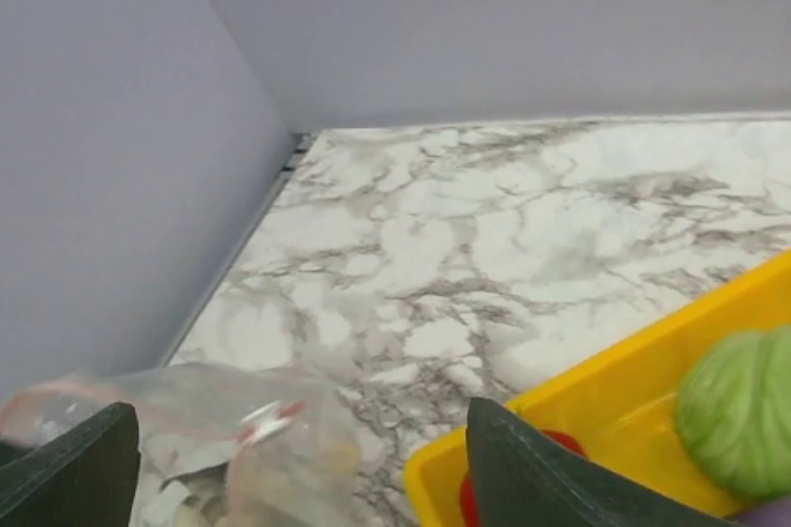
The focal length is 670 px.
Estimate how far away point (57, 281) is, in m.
0.623
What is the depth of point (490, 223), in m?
0.587
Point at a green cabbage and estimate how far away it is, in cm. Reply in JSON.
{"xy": [774, 409], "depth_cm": 31.9}
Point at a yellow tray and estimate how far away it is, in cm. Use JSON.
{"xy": [615, 401], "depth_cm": 41.6}
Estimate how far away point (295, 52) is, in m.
0.722
